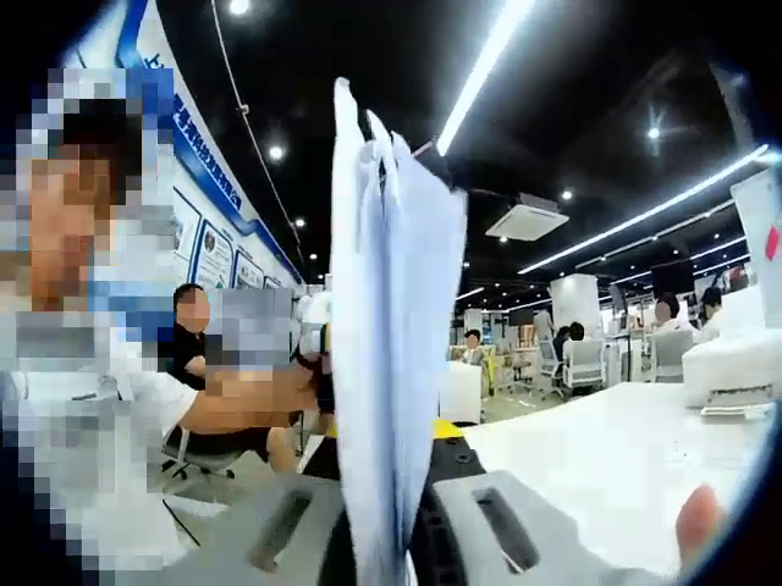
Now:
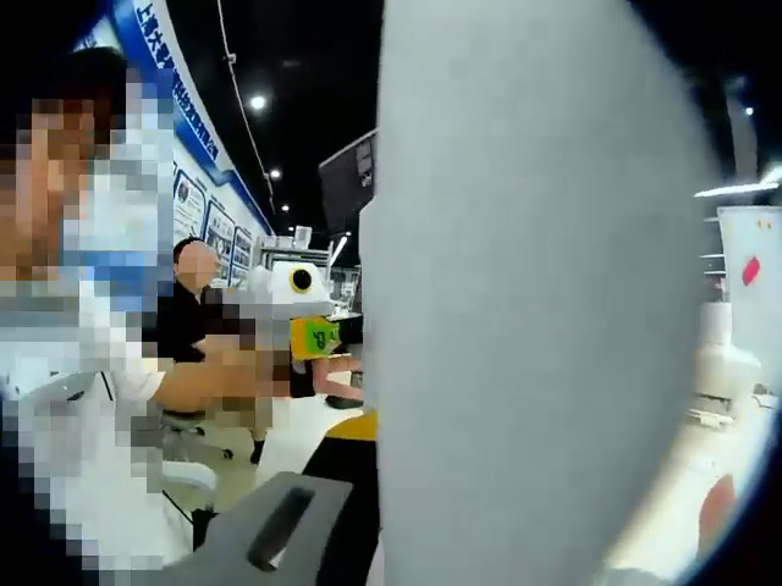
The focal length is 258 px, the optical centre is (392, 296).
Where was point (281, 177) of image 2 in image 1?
[307, 226]
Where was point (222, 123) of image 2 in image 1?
[243, 174]
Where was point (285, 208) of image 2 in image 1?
[313, 256]
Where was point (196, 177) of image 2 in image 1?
[221, 227]
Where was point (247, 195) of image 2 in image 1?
[274, 244]
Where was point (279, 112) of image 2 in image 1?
[297, 161]
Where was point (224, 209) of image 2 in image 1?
[251, 258]
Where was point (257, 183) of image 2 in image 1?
[283, 232]
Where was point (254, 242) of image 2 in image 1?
[285, 291]
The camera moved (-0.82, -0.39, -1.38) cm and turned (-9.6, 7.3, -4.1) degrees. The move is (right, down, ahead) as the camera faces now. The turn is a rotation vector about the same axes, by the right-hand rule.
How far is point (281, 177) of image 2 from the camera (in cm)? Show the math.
Same point in image 1: (307, 226)
Lens distortion: too large to triangulate
Estimated depth ≈ 345.3 cm
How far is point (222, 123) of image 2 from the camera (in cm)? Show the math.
Same point in image 1: (243, 174)
Lens distortion: too large to triangulate
Estimated depth ≈ 177.0 cm
